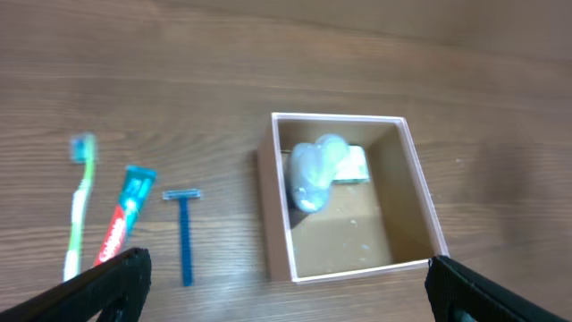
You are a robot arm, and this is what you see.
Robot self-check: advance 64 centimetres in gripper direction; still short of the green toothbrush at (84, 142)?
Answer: no
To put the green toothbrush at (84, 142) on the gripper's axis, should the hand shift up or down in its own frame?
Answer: down
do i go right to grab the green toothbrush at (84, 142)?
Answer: no
